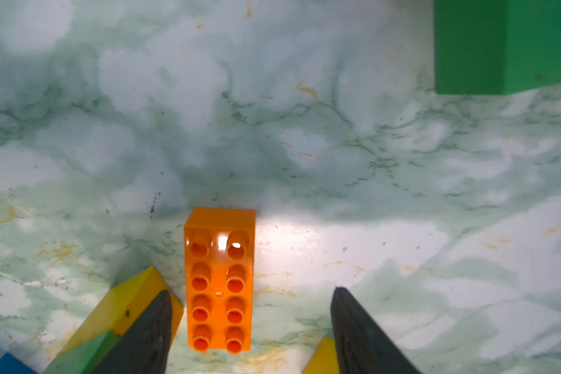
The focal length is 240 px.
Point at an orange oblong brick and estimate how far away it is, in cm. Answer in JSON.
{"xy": [220, 230], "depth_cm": 10.6}
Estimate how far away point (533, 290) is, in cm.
13.0
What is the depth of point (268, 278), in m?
0.134
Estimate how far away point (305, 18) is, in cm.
10.3
